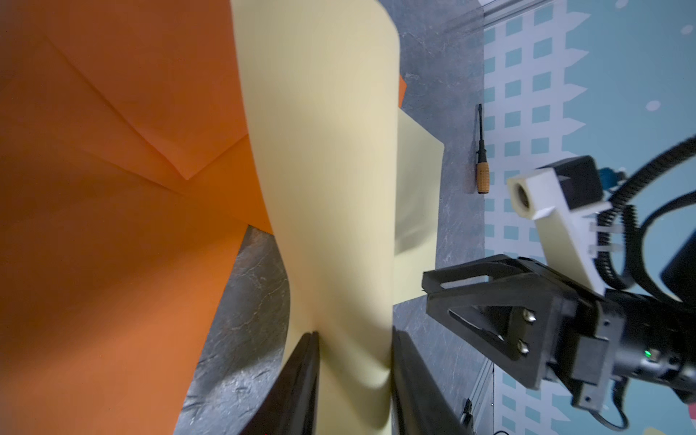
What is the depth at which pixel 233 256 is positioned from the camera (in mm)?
130

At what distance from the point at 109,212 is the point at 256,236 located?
2.42 inches

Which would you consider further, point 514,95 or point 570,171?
point 514,95

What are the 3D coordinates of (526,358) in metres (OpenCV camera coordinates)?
(0.121, 0.096, 0.168)

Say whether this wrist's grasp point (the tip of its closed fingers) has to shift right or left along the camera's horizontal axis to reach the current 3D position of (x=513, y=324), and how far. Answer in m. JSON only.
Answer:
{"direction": "right", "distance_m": 0.117}

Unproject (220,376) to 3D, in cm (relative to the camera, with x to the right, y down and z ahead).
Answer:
(-6.9, 8.2, 12.8)

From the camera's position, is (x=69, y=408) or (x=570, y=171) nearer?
(x=69, y=408)

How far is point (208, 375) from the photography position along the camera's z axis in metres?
0.123

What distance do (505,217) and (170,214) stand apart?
0.645 metres

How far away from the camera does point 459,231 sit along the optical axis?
0.410 metres

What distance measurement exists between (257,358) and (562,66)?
2.208ft

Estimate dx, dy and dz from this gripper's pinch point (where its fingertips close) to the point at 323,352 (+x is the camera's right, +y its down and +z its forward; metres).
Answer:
(-0.011, -0.001, -0.005)

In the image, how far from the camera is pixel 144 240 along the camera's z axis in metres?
0.102

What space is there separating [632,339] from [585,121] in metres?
0.463

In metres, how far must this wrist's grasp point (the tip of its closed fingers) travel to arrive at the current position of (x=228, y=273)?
0.076

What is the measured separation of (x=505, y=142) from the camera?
55.6 cm

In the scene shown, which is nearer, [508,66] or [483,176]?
[483,176]

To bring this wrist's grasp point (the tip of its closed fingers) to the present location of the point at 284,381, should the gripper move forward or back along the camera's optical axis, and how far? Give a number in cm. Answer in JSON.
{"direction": "back", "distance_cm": 2.6}

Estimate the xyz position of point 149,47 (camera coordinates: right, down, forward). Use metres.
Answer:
(-0.085, -0.064, 0.101)

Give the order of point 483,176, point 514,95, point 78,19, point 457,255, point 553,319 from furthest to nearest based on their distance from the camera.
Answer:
point 514,95 > point 483,176 > point 457,255 > point 553,319 > point 78,19

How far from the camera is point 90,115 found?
0.293 feet

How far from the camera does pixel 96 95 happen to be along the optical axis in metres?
0.090

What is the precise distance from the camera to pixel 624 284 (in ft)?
0.589

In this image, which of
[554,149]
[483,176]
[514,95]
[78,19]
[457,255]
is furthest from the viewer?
[514,95]

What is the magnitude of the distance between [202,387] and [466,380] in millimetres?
503

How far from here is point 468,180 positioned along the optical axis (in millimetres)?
441

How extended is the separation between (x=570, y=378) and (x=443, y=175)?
0.796 feet
